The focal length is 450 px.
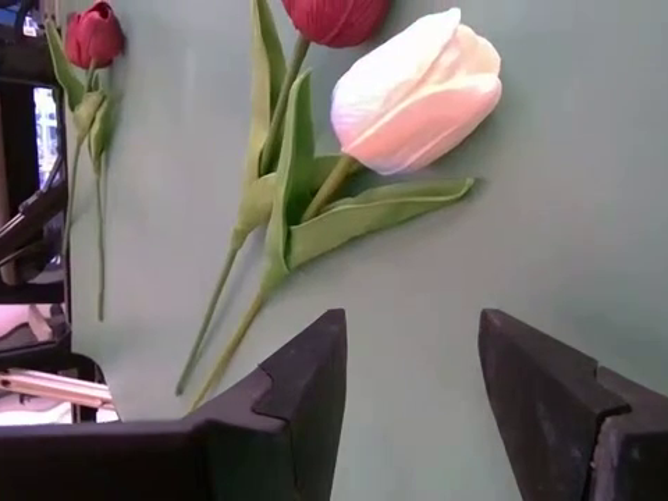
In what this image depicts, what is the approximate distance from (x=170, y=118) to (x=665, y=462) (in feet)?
1.07

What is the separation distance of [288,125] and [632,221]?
0.349 feet

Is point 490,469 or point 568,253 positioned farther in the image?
point 490,469

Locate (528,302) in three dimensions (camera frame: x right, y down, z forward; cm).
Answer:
(5.2, 1.4, 11.6)

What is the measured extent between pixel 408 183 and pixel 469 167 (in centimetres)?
2.3

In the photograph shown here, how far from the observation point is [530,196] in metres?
0.11

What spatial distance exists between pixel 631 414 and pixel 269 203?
160 mm

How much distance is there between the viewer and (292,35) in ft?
0.62

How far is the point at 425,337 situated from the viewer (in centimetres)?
14.8

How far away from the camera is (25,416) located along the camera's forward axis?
3013mm

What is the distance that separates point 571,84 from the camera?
10.2cm

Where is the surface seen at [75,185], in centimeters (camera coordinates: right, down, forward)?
(-29.0, -7.3, 54.1)

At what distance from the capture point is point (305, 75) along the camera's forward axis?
5.64 inches

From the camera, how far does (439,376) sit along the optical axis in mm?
144

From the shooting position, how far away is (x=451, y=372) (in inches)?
5.49

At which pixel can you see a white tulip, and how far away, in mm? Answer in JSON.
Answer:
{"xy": [416, 86], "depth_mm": 107}

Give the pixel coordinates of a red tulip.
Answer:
[333, 18]

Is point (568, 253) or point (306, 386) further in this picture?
point (568, 253)

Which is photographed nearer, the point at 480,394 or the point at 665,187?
the point at 665,187
